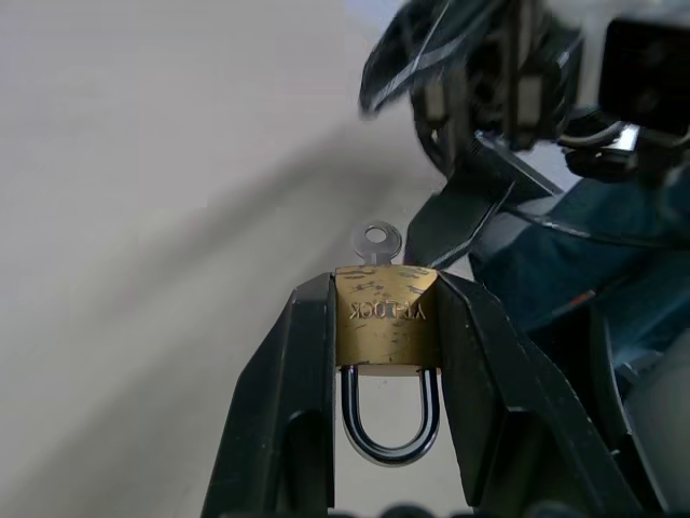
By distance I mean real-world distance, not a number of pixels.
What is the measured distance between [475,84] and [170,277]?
17.6 cm

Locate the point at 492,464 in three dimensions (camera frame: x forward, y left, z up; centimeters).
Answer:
(6.3, -2.2, -3.1)

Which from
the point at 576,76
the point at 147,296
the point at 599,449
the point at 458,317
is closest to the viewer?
the point at 599,449

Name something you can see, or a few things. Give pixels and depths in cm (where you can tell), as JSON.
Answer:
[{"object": "silvery shackle", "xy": [390, 426]}, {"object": "small silver key", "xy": [377, 241], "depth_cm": 12.2}, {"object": "brass padlock", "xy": [385, 322], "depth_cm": 8.9}]

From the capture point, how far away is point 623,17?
0.144 m

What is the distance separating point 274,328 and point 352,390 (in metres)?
0.023

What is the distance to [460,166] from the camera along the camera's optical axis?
0.189 metres

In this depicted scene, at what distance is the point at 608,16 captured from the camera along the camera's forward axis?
0.479ft

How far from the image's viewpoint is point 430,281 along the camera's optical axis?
3.73 inches

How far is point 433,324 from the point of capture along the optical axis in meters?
0.090

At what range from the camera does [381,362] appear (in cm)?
8.7

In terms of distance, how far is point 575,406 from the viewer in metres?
0.060

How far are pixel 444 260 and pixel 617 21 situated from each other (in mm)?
102

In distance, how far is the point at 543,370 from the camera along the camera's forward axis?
0.211ft

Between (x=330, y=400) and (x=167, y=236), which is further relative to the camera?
(x=167, y=236)

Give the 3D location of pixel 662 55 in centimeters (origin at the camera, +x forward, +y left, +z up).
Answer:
(14.1, -10.7, 6.9)

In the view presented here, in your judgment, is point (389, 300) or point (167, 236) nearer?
point (389, 300)

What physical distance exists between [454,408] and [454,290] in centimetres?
2.3
